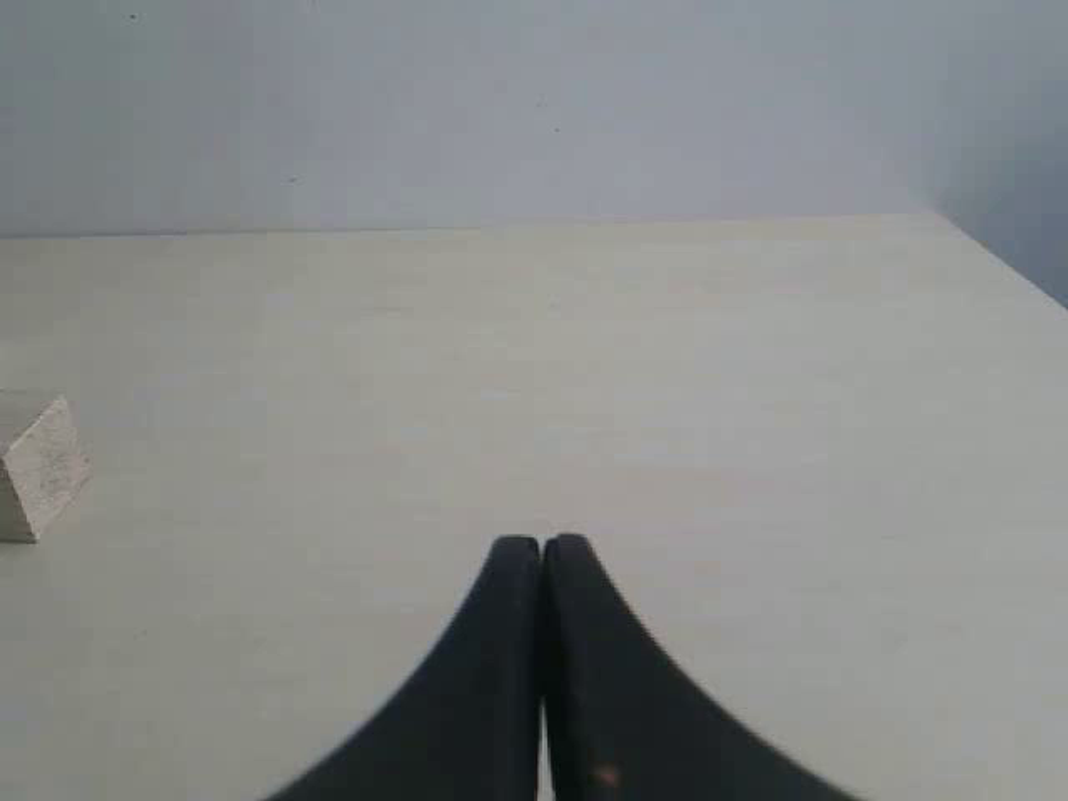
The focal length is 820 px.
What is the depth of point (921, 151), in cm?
68.5
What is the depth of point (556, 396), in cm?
48.5
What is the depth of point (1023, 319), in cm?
57.4
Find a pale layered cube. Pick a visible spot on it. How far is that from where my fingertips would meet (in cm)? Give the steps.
Where the fingertips would meet: at (542, 598), depth ~ 12.0 cm
Pale layered cube: at (35, 464), depth ~ 37.7 cm
Ahead = object depth - fingertip depth = 37.7 - 12.0 = 25.7 cm
Right of the fingertips ~ -22.6 cm
Down from the fingertips ~ 1.0 cm
Distance = sqrt(ahead**2 + right**2 + down**2) = sqrt(25.7**2 + (-22.6)**2 + 1.0**2) = 34.2 cm
